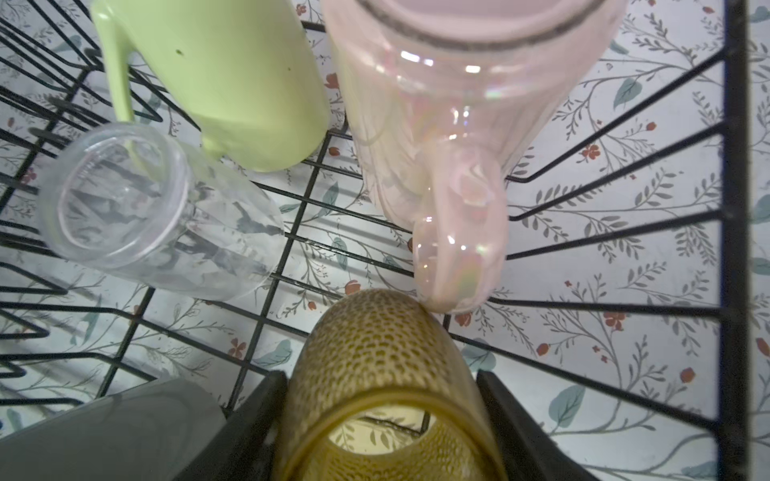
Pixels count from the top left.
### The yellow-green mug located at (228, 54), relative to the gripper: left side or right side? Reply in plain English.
Left, as far as I can tell.

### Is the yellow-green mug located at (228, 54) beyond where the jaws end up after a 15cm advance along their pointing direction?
No.

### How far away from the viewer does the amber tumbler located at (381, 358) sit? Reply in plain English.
Depth: 7.0cm.

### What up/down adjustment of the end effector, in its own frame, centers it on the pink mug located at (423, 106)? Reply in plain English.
Go 8.5cm up.

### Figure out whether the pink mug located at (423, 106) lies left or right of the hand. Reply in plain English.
Hmm, right.

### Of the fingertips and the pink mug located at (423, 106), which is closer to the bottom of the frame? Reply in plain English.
The fingertips are nearer the bottom of the frame than the pink mug located at (423, 106).

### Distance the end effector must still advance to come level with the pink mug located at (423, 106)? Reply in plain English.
About 1.5cm, forward only.

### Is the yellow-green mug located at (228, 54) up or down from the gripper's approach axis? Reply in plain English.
The gripper should go up.

